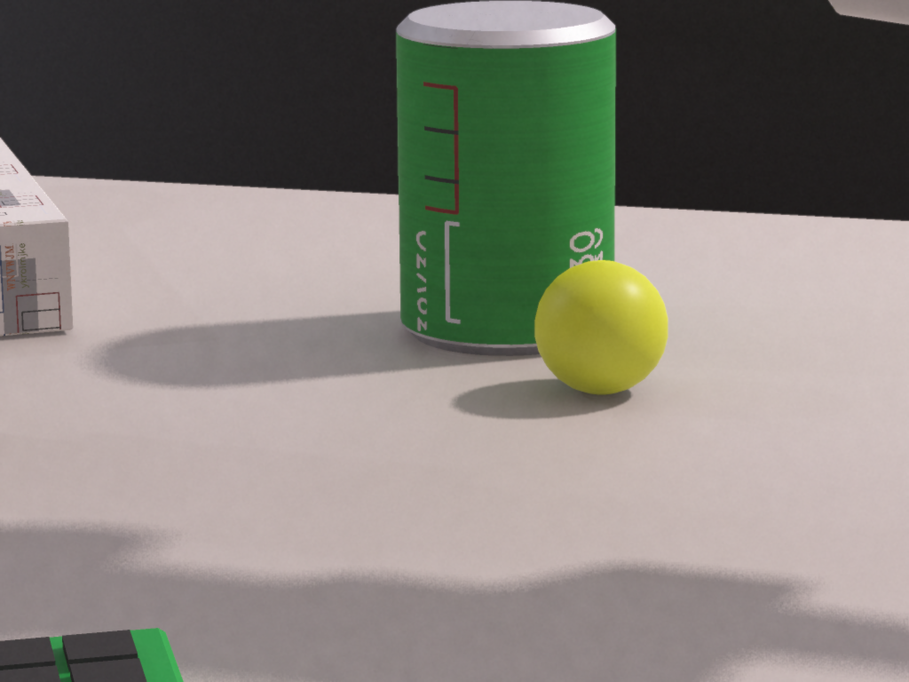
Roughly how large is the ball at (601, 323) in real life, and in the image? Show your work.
Real size ~ 4.2 cm
Edges: (601, 260), (601, 393)
Size in the image = 393 - 260 = 133 px
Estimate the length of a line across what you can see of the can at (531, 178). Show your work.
Real size ~ 7.3 cm
Edges: (399, 178), (614, 178)
Size in the image = 614 - 399 = 215 px
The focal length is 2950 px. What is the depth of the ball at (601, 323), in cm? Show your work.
Depth = focal length * real size / size in the image = 2950 * 4.2 / 133 = 93.2 cm
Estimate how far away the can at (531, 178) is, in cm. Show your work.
Depth = focal length * real size / size in the image = 2950 * 7.3 / 215 = 100.2 cm
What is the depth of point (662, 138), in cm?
153.8
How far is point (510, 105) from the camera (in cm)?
96.7
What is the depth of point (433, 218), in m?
0.99
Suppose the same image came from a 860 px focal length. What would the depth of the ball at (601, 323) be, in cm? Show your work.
Depth = focal length * real size / size in the image = 860 * 4.2 / 133 = 27.2 cm
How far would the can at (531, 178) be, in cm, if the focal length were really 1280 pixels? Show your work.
Depth = focal length * real size / size in the image = 1280 * 7.3 / 215 = 43.5 cm
